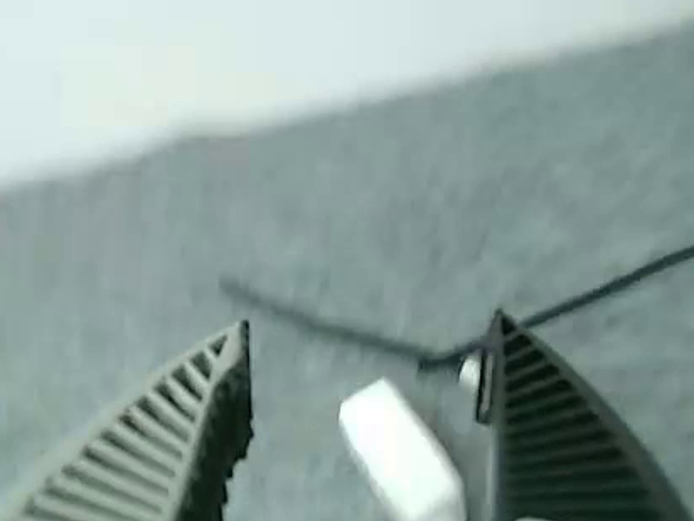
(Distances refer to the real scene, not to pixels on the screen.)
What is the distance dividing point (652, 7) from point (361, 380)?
11.20 inches

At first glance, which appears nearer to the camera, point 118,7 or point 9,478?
point 9,478

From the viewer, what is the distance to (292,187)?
0.412 m

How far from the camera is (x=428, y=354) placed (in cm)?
31.4

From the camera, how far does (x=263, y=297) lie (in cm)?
35.8

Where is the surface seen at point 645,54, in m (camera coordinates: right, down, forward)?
(0.168, -0.116, 0.427)

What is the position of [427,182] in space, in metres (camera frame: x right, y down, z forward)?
(0.041, -0.040, 0.391)

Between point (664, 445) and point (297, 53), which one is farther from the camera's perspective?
point (297, 53)

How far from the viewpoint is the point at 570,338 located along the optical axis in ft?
1.007

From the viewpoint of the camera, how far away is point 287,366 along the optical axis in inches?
12.87

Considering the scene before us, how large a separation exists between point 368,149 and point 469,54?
8.7cm

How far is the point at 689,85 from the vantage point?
0.401 metres

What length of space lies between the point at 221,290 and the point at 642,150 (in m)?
0.216

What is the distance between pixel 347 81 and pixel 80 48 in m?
0.155

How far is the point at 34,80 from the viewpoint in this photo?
430 millimetres

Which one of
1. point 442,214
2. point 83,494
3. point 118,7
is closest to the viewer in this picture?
point 83,494

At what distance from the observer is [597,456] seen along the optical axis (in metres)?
0.094

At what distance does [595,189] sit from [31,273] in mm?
294

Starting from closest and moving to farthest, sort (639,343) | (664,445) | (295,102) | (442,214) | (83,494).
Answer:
(83,494) < (664,445) < (639,343) < (442,214) < (295,102)

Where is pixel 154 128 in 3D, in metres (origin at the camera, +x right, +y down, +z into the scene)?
(-0.118, -0.080, 0.458)

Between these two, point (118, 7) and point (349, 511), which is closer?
point (349, 511)

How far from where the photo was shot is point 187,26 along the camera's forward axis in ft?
1.368

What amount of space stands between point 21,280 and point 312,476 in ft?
0.687
